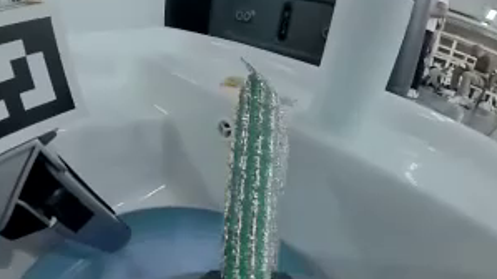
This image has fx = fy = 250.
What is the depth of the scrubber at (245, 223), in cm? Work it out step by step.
Physical size ~ 2.1 cm
Opposite edges: (225, 222), (277, 227)
Apparent size = sqrt((277 - 225)**2 + (227 - 222)**2) = 52 px
Distance from the camera = focal length * physical size / apparent size = 250 * 2.1 / 52 = 10.1 cm
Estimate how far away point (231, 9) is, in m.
0.611
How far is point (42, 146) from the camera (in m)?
0.112
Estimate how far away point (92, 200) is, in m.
0.163
